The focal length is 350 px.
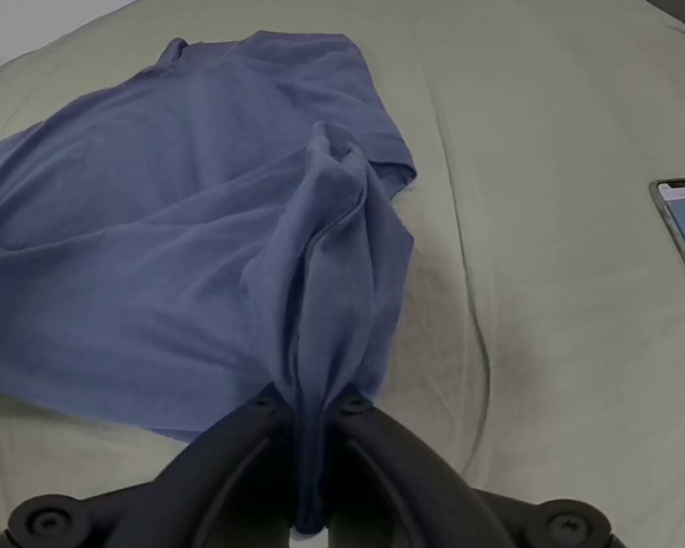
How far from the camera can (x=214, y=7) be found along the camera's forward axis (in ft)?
1.459

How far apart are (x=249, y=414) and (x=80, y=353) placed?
15.8 centimetres

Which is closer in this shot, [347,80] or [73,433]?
[73,433]

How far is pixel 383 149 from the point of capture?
21.8cm

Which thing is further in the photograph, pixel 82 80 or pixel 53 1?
pixel 53 1

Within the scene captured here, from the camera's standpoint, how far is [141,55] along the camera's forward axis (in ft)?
1.242

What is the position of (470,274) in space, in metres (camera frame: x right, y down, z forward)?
(0.070, 0.001, 0.187)

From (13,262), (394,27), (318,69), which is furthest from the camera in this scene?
(394,27)

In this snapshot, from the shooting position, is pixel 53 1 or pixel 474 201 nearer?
pixel 474 201

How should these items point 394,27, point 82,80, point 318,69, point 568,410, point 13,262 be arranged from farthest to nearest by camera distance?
point 82,80 → point 394,27 → point 318,69 → point 13,262 → point 568,410

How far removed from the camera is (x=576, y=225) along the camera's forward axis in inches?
7.60

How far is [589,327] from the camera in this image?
16.5 cm

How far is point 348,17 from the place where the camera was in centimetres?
34.7

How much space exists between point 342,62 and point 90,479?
0.363m

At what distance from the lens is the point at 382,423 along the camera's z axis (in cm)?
8.6

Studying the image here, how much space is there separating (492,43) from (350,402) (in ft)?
1.202

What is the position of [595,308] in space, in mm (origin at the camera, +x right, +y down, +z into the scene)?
(143, 23, 169)

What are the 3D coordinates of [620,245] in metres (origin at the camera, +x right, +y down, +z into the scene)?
(0.179, -0.013, 0.183)

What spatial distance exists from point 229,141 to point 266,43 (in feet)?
0.447

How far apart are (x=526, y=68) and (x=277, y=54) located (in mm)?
238

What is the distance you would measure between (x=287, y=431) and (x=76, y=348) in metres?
0.171

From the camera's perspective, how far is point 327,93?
24.7cm

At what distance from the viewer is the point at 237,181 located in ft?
0.690
